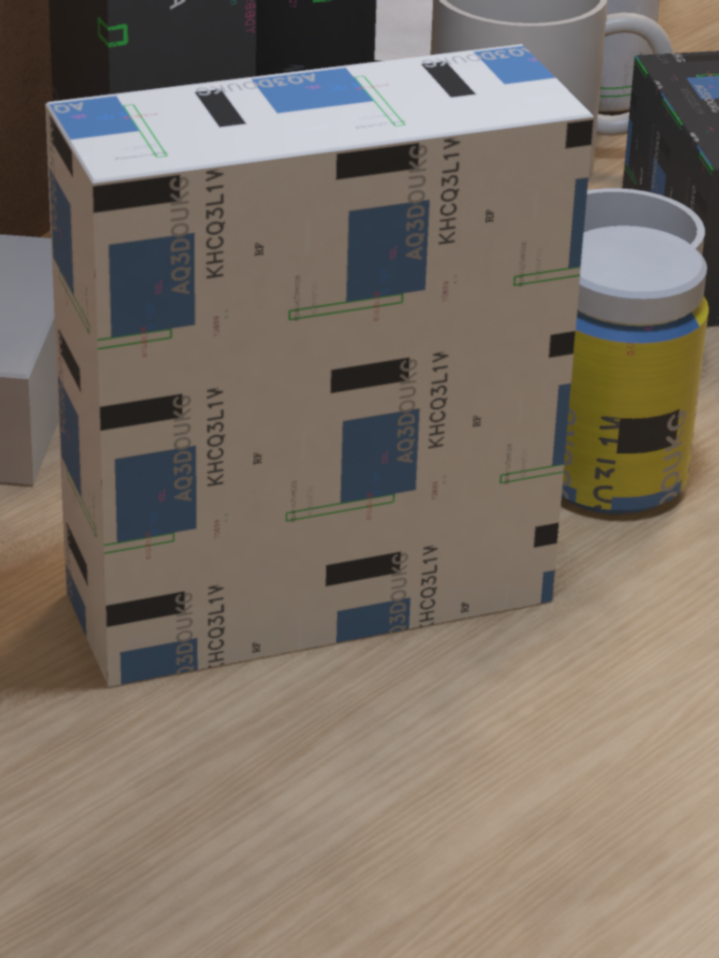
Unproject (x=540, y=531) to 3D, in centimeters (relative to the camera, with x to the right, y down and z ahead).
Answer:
(6.8, 2.0, 96.3)

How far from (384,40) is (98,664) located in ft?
1.877

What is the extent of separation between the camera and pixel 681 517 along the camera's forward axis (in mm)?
1035

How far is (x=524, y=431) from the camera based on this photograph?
3.067 feet

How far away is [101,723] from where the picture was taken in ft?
3.002

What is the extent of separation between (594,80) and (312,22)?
5.62 inches

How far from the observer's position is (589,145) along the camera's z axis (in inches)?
34.58

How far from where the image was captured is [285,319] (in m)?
0.873

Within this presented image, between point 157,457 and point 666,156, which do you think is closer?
point 157,457

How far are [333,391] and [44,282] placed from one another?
22.3cm

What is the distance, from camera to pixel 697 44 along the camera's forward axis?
4.690 feet

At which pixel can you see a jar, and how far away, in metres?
[634, 370], 0.992 metres

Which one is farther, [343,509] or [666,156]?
[666,156]

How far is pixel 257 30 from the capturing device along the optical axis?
1.218 meters

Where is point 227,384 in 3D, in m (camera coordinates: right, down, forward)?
(-0.045, -0.032, 0.879)

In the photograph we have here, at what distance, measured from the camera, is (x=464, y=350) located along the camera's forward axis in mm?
906

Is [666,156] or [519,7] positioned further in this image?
[519,7]

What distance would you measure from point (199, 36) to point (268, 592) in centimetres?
25.7
